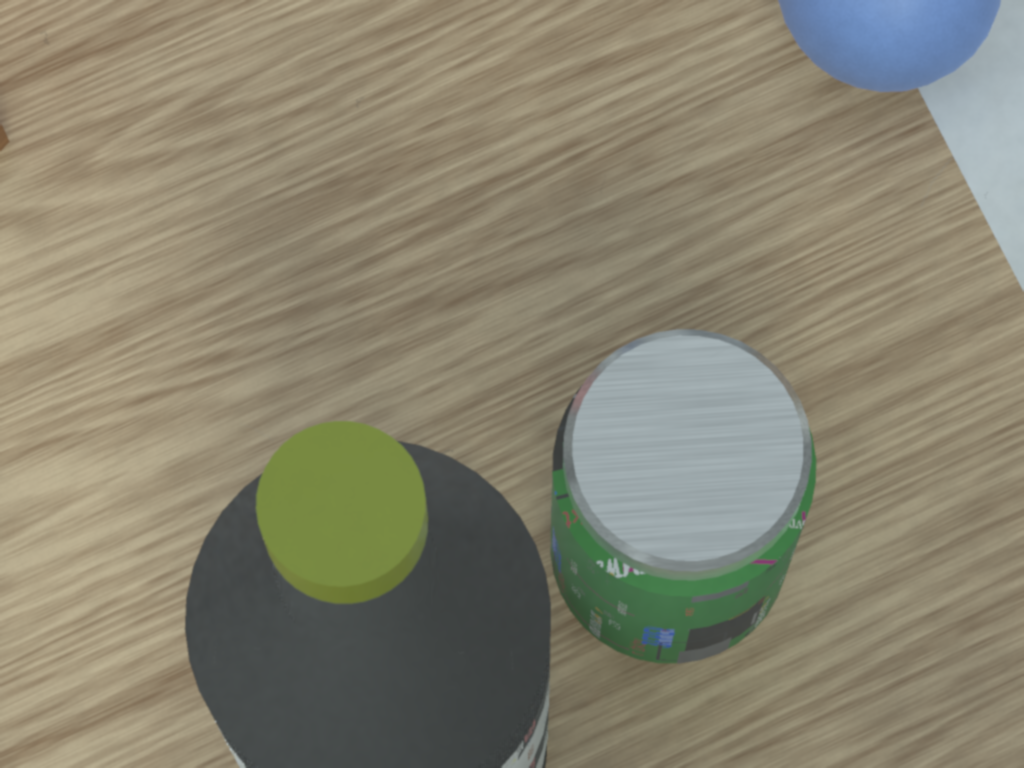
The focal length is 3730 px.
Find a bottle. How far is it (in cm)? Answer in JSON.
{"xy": [371, 612], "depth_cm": 68.7}
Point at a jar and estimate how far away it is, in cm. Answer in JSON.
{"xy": [679, 495], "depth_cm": 84.4}
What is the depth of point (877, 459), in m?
0.970
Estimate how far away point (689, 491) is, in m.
0.845
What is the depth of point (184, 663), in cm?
95.8
